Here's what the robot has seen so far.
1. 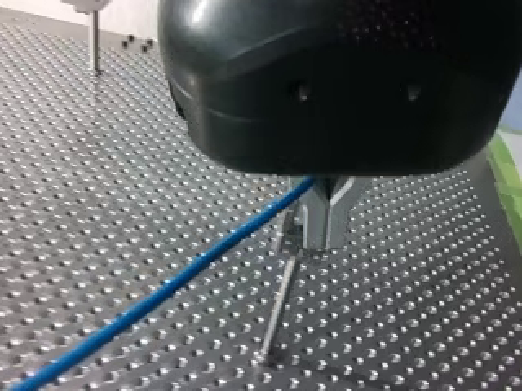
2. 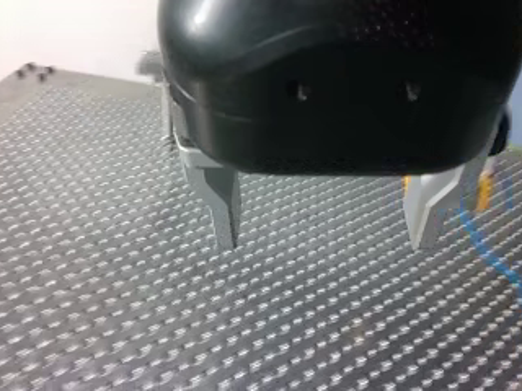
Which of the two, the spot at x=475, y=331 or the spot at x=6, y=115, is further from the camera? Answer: spot at x=6, y=115
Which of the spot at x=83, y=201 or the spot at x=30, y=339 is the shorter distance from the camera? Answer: spot at x=30, y=339
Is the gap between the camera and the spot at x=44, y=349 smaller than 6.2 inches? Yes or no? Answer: no
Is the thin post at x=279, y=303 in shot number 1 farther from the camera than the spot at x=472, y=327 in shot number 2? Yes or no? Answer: no
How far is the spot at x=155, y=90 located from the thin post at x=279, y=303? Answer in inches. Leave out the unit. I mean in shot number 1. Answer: 17.4
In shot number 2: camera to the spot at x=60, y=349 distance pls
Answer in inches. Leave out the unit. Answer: 14.1
